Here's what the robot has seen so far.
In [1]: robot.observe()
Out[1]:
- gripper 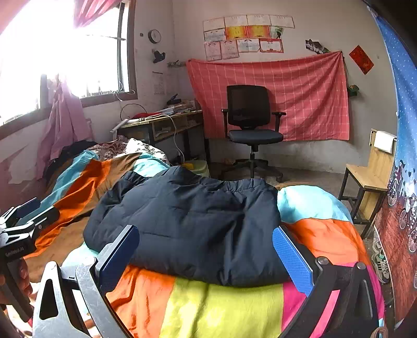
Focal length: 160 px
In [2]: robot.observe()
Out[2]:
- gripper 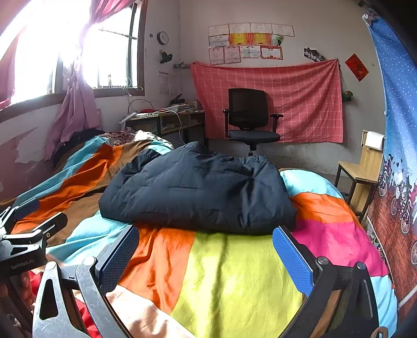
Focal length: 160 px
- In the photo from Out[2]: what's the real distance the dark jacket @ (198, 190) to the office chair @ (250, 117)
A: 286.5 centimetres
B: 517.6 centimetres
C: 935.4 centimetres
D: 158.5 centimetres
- D: 158.5 centimetres
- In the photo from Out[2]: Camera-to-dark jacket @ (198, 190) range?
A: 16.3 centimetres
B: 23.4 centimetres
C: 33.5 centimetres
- C: 33.5 centimetres
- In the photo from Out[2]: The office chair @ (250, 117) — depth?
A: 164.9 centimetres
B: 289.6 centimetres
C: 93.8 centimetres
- A: 164.9 centimetres
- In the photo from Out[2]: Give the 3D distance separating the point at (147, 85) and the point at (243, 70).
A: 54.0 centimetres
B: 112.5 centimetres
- B: 112.5 centimetres
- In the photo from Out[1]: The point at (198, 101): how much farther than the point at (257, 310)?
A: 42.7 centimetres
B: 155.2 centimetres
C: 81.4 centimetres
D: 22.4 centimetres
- B: 155.2 centimetres
